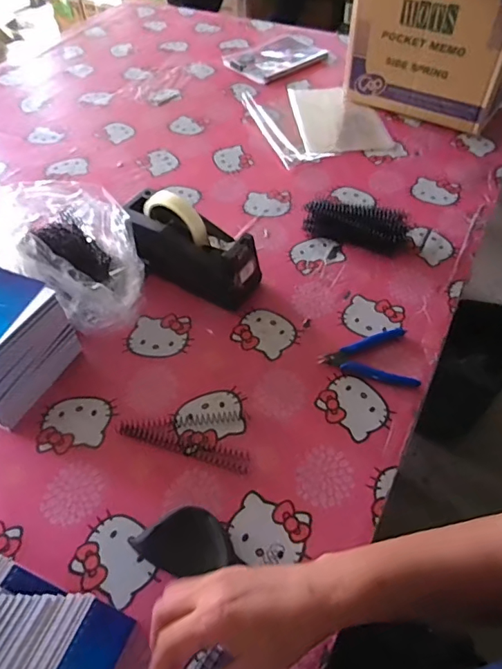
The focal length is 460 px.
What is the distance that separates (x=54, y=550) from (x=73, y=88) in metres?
1.02

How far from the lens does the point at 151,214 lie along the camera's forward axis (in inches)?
25.10

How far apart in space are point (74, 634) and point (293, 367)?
35.8 centimetres

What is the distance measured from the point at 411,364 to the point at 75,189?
510 millimetres

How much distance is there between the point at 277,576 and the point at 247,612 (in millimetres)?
35

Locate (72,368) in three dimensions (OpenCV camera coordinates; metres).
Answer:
(-0.233, 0.044, 0.608)

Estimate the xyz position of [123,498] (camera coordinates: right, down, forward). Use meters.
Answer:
(-0.137, 0.177, 0.499)

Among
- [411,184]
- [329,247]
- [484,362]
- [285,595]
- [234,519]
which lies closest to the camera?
[285,595]

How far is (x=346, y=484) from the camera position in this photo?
50.5cm

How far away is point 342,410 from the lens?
0.56 m

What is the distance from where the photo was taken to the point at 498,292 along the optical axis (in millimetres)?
1726

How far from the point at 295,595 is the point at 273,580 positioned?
0.02 m

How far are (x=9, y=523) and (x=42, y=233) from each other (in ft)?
1.15

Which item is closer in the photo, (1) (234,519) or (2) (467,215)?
(1) (234,519)

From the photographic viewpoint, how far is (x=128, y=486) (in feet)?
1.66

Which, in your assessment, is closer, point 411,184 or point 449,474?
point 411,184

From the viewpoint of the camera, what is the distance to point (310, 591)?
0.30m

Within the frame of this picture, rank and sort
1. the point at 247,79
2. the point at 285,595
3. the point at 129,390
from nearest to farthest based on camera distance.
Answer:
the point at 285,595 → the point at 129,390 → the point at 247,79

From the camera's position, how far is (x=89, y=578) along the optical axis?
0.45 m

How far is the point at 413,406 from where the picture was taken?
1.831 feet

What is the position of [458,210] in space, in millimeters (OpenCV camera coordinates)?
(348, -208, 777)

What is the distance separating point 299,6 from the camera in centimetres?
203.3

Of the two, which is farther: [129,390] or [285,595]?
[129,390]
